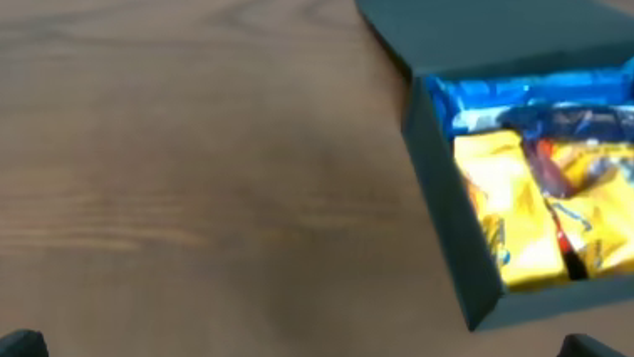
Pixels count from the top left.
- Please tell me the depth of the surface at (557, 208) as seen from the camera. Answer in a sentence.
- Measured from the camera, the surface at (557, 208) is 37.5 centimetres away.
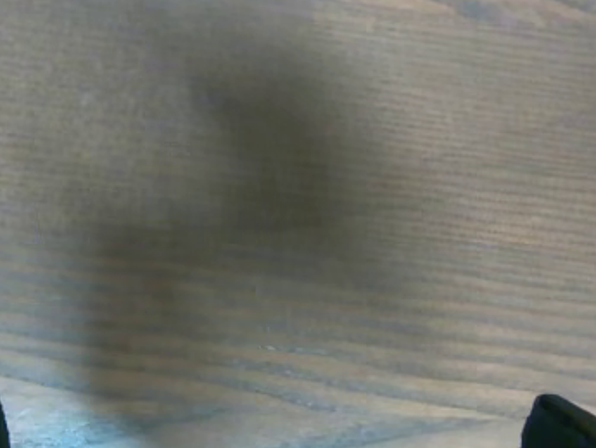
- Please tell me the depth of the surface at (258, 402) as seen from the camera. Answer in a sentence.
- Measured from the camera, the surface at (258, 402) is 21.1 centimetres away.
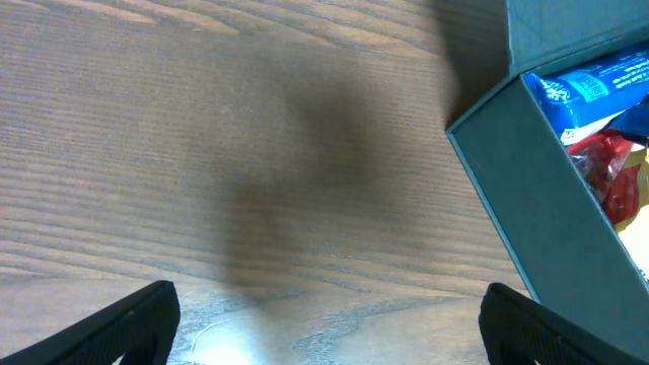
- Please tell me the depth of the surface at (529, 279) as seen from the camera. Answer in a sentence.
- Measured from the camera, the surface at (529, 279) is 22.0 centimetres away.
